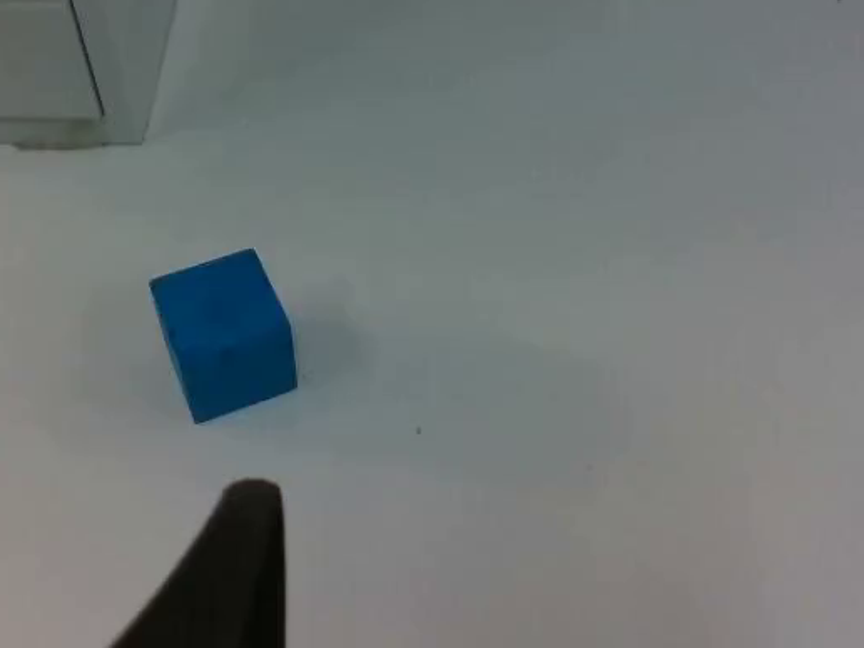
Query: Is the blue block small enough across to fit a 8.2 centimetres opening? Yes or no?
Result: Yes.
